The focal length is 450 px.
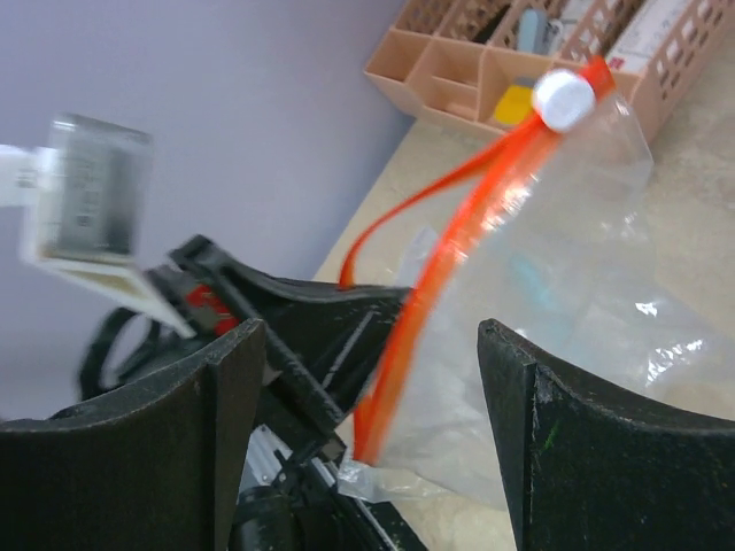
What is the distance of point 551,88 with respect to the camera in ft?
0.422

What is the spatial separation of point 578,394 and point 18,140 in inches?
19.73

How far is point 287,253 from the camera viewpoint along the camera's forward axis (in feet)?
2.110

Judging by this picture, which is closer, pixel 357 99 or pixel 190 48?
pixel 190 48

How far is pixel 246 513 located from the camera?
39.9 centimetres

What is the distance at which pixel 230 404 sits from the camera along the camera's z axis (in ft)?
0.366

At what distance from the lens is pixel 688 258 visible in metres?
0.376

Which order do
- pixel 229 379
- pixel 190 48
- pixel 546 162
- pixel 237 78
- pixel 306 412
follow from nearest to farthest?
1. pixel 229 379
2. pixel 546 162
3. pixel 306 412
4. pixel 190 48
5. pixel 237 78

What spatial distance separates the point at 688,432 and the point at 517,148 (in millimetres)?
106

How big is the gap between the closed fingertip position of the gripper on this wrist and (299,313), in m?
0.055

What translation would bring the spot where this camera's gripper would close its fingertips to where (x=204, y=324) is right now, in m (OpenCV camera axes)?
(-0.057, -0.001, 0.005)

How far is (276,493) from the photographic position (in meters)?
0.427

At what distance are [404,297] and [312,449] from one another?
89mm

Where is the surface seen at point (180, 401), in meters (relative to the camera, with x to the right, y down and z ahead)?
(-0.037, 0.023, 0.085)

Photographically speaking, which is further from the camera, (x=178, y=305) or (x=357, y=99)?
(x=357, y=99)

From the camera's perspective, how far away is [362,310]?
8.60 inches

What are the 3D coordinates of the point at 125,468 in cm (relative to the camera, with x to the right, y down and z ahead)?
(-3.7, 2.8, 6.6)

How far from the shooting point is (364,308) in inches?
8.63

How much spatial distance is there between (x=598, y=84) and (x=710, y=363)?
1.037 feet

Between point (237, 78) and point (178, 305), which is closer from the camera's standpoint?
point (178, 305)

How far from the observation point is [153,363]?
0.168 m

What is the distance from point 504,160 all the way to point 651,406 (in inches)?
3.42

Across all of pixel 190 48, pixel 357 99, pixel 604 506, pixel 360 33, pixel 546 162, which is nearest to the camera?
pixel 604 506

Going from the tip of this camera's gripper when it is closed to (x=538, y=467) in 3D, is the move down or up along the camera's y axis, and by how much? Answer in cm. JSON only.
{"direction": "down", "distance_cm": 2.4}

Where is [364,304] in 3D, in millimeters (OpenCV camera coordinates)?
(-5, 11, 219)

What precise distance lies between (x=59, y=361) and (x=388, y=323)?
473 millimetres

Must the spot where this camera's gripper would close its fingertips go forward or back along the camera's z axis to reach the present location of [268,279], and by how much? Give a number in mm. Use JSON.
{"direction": "forward", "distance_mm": 34}
